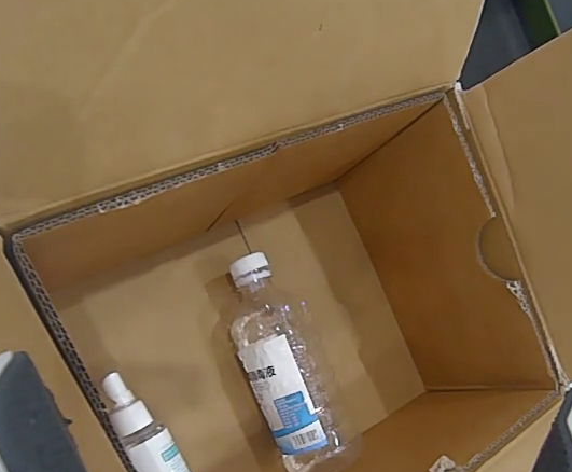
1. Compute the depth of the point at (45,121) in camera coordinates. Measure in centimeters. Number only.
22.5
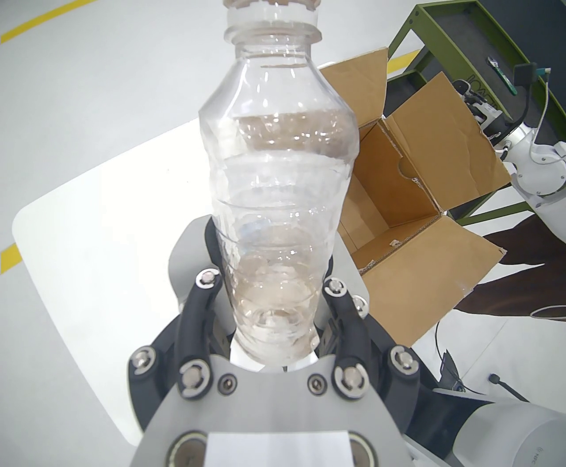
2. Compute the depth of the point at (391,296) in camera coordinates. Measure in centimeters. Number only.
32.7
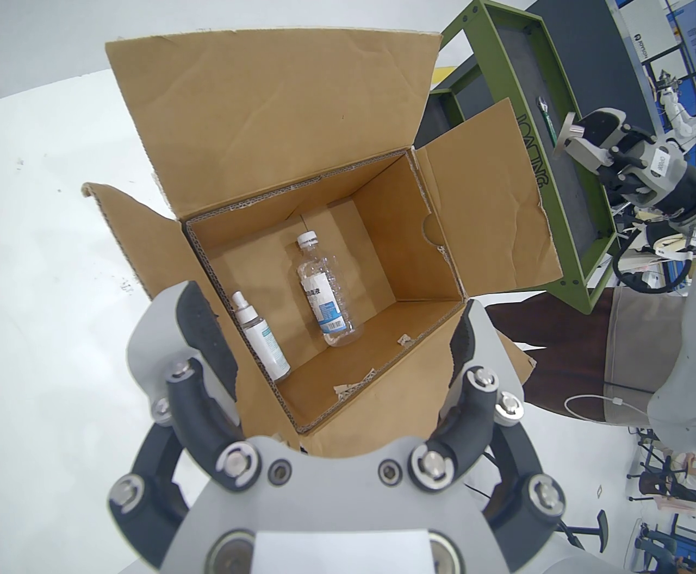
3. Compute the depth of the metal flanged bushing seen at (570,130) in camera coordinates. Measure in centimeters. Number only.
29.1
